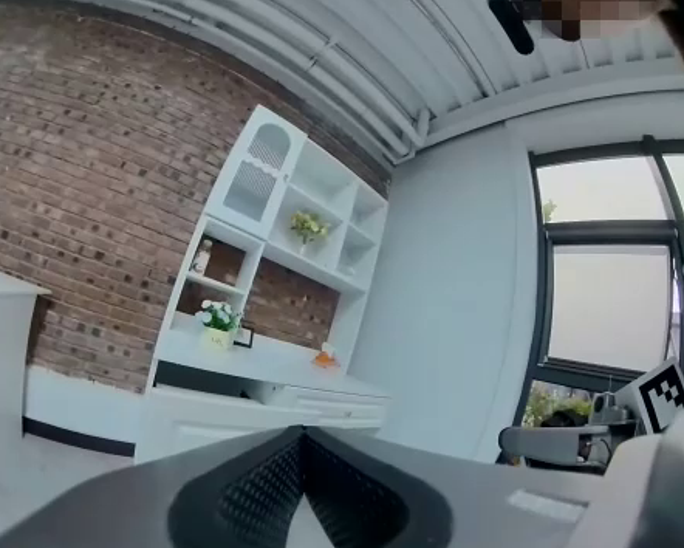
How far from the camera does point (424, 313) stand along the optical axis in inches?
57.33

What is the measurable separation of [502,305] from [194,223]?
1685 millimetres

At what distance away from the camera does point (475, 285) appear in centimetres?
131.6

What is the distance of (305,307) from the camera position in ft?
4.960

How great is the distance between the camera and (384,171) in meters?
2.191

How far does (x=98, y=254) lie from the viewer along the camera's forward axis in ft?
2.456

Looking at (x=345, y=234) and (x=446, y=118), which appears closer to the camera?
(x=345, y=234)

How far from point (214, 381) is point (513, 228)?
1780mm

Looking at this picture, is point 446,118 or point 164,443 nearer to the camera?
point 164,443

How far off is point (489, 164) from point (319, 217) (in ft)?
4.327

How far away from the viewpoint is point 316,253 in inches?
55.57

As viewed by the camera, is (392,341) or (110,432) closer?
(110,432)

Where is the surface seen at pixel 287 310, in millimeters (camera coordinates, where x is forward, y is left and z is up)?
(1416, 341, -224)

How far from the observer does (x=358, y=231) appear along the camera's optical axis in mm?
1417

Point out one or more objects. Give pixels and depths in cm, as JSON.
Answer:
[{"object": "desk", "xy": [271, 397], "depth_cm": 67.2}]

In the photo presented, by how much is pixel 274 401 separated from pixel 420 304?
44.94 inches

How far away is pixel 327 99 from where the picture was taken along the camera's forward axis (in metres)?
1.564

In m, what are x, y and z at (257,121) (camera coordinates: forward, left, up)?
(1.015, 0.378, 0.755)
